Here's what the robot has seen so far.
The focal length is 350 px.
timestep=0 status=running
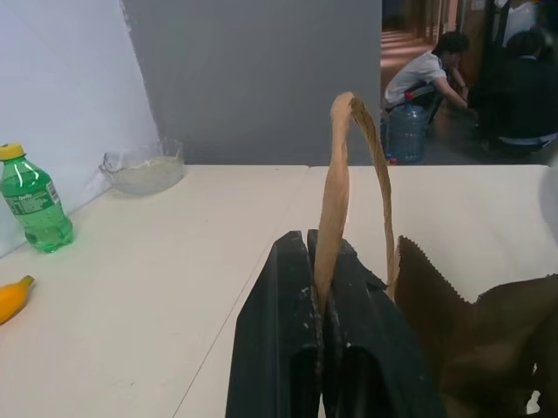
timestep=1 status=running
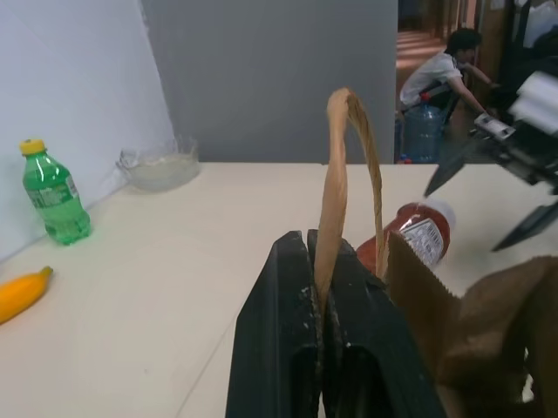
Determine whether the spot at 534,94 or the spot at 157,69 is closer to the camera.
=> spot at 534,94
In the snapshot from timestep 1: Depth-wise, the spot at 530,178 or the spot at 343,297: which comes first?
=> spot at 343,297
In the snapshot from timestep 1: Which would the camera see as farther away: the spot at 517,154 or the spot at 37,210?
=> spot at 37,210
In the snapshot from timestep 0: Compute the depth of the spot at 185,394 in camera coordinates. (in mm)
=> 281
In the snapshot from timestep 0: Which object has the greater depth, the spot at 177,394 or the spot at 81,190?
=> spot at 81,190
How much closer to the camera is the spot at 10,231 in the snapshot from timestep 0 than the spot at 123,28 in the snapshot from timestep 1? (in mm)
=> 157
